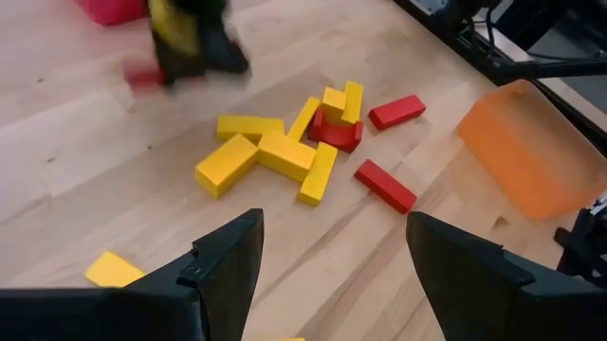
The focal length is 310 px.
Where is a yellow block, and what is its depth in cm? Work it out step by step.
Position in the image: (226, 165)
Edge pixels: (203, 186), (250, 142)
Span in the image = √((250 − 203)² + (186 − 142)²) = 64 px
True span ≈ 6.5 cm
Depth = focal length × true span / span in the image = 310 × 6.5 / 64 = 31.5 cm
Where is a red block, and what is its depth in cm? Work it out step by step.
Position in the image: (372, 175)
Edge pixels: (360, 166), (411, 207)
Span in the image = √((411 − 360)² + (207 − 166)²) = 65 px
True span ≈ 7.5 cm
Depth = focal length × true span / span in the image = 310 × 7.5 / 65 = 35.8 cm
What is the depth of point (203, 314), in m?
0.06
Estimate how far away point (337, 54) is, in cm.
47.6
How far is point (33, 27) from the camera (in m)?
0.35
